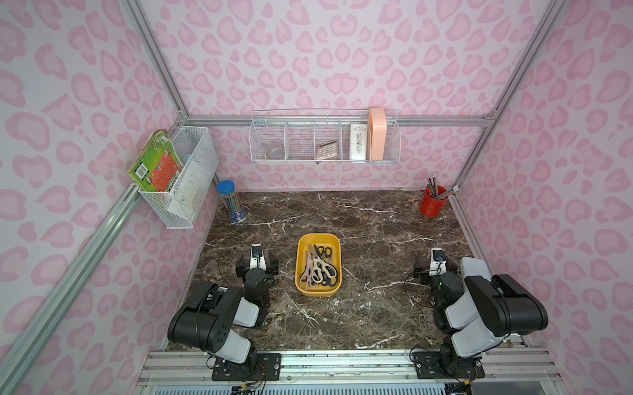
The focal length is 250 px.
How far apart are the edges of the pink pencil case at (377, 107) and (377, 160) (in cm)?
18.6
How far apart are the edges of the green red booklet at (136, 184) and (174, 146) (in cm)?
18.4
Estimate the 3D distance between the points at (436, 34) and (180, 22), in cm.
79.1
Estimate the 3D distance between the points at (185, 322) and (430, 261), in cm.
70.3
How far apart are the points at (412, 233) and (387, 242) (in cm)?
12.1
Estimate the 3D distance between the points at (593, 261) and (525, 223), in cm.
23.4
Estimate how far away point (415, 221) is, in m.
1.108
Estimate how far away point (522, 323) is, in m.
0.456
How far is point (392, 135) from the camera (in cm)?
99.9
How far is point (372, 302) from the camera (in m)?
0.877
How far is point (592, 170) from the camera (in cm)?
64.1
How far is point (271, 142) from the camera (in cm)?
101.9
